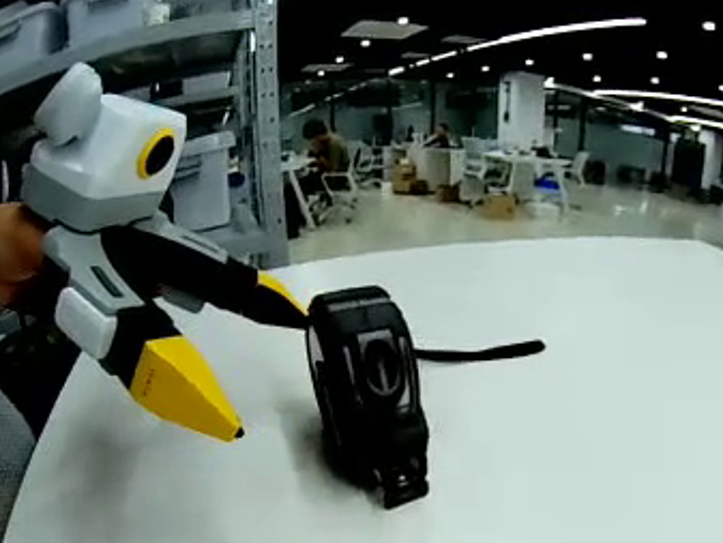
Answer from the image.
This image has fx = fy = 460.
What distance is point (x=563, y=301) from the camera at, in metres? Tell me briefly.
In this image, the depth of point (x=563, y=301) is roughly 0.45 m.
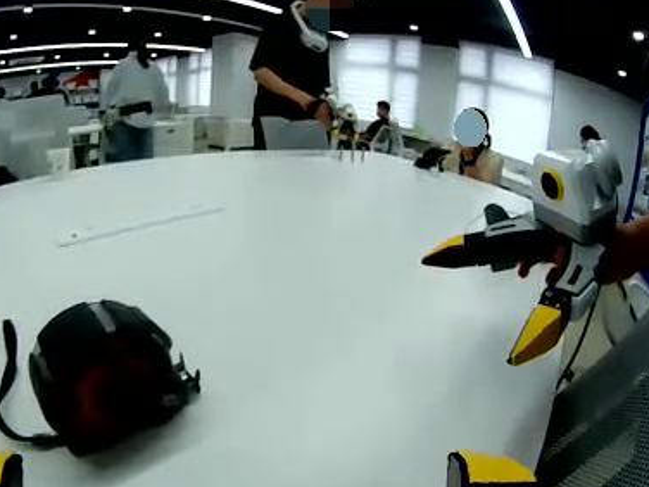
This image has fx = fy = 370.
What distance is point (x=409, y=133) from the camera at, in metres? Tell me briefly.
In this image, the depth of point (x=409, y=133) is roughly 5.28 m.
